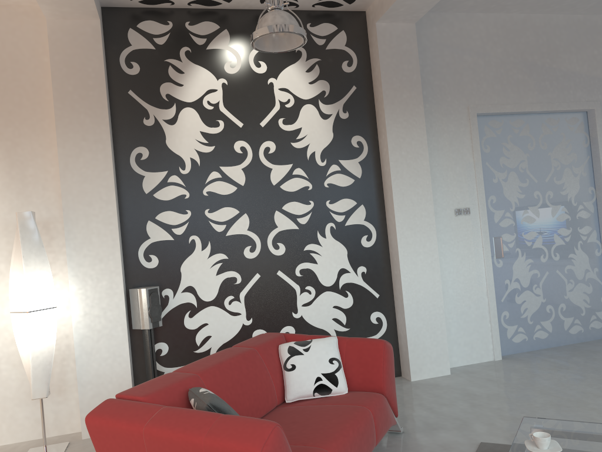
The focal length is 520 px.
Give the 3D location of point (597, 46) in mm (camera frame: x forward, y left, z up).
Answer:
(5660, -3214, 1944)

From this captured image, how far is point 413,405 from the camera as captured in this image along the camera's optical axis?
4.11 m

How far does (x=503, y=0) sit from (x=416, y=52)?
106 cm

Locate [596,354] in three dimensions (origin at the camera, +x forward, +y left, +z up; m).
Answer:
(5.04, -2.86, -1.24)

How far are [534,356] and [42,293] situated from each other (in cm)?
449

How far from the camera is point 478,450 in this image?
317cm

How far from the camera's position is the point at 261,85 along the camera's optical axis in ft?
15.5

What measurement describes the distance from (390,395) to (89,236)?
2583 millimetres

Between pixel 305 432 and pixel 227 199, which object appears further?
pixel 227 199

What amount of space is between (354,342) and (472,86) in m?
3.15

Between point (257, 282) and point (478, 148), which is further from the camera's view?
point (478, 148)

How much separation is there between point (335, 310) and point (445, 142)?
199cm

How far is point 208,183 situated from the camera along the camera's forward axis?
15.0 feet

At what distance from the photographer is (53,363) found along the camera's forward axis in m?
4.20

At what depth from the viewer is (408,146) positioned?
4.84m

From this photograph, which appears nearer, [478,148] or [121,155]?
[121,155]

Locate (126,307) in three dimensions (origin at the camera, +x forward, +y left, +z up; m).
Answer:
(4.24, 1.42, -0.66)

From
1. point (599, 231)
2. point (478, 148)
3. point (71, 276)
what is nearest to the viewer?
point (71, 276)

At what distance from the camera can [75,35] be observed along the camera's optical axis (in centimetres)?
416

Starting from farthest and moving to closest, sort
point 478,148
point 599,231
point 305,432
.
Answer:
1. point 599,231
2. point 478,148
3. point 305,432

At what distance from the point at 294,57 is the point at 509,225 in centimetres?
277

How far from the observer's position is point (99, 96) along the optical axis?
13.7ft

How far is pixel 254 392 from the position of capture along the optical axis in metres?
3.06
